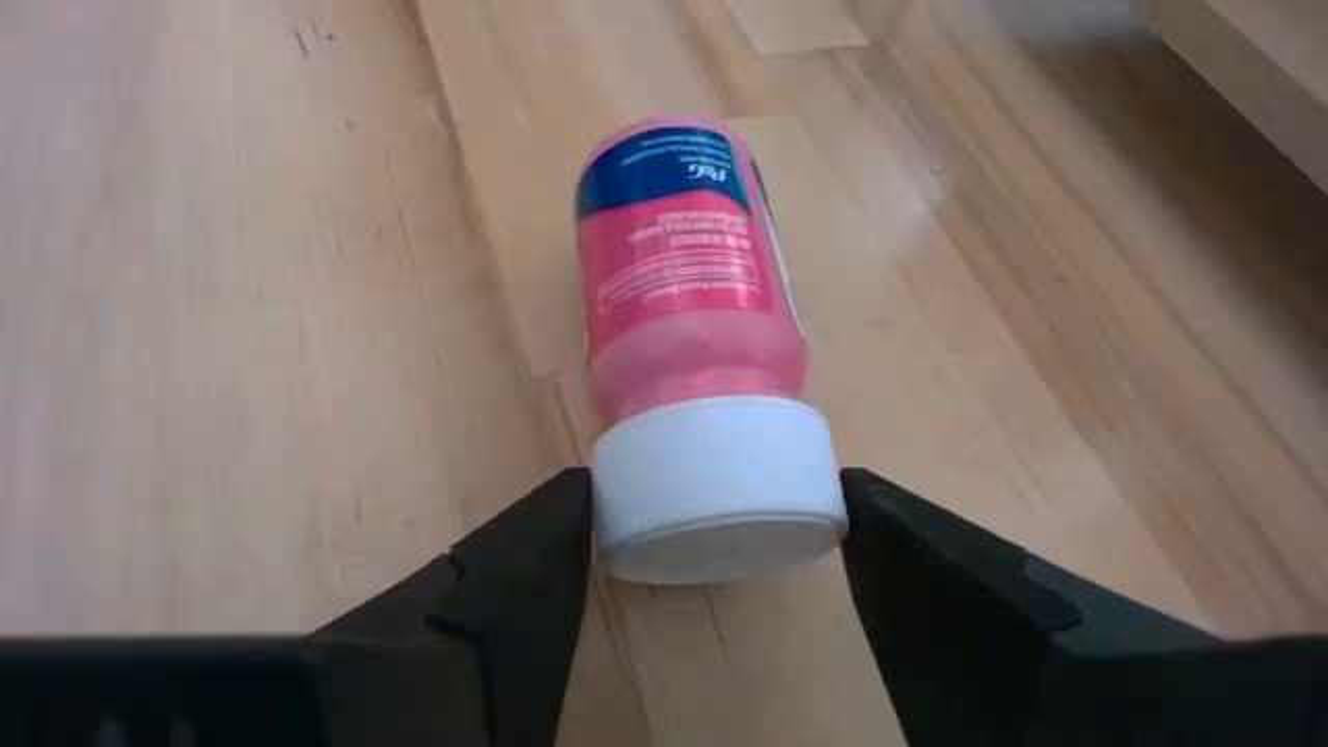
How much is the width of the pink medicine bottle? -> Approximately 3.4 cm.
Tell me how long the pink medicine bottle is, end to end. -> Roughly 7.8 cm at its longest.
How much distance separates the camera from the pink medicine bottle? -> 9.0 cm from the camera.
